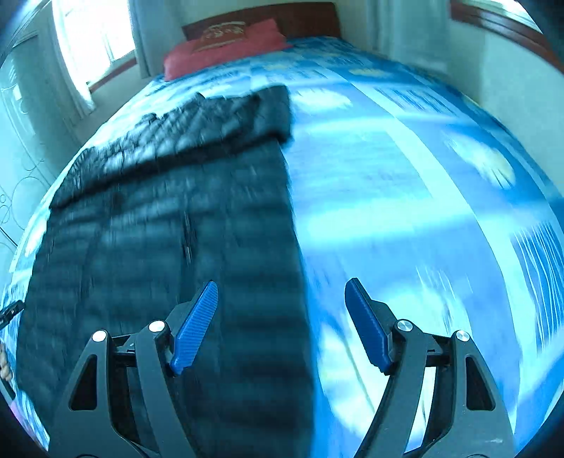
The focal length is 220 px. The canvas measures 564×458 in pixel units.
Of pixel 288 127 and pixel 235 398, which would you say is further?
pixel 288 127

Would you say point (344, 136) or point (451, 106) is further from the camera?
point (451, 106)

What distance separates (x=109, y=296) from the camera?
150 mm

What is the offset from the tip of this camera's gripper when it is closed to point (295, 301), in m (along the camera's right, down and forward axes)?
(0.007, 0.013, 0.012)

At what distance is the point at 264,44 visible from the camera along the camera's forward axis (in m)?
0.917

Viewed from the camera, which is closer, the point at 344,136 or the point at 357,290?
the point at 357,290

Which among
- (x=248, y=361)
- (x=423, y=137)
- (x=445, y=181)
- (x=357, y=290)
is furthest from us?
(x=423, y=137)

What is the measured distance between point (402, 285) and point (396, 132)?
0.766 feet

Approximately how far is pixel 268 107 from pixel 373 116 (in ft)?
0.562

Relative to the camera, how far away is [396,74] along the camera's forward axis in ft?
1.577

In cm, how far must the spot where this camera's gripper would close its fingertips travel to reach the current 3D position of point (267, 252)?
4.2

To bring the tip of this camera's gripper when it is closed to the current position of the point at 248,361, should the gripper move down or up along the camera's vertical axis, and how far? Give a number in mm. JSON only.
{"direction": "down", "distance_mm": 49}

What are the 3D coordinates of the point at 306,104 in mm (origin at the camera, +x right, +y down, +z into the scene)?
(44, -230, 358)

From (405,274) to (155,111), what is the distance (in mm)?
763

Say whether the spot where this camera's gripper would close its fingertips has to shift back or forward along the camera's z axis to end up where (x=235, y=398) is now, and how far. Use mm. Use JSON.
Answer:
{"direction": "back", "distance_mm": 26}

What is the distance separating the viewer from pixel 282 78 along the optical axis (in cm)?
50.0

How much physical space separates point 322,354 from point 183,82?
1.103m

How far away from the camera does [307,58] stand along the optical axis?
0.684 metres

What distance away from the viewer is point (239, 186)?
0.700ft

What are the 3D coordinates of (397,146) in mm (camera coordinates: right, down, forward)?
(153, -110, 249)

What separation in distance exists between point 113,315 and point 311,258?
7.28 inches

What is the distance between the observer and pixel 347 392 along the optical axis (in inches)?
4.23

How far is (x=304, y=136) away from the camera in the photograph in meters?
0.285

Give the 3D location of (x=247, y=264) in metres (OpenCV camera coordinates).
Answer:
(-0.026, 0.027, 0.162)

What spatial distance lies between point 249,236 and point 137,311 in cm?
11.9

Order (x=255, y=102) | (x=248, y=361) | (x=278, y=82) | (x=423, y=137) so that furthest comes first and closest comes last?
(x=278, y=82) → (x=255, y=102) → (x=423, y=137) → (x=248, y=361)

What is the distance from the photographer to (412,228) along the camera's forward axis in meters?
0.174
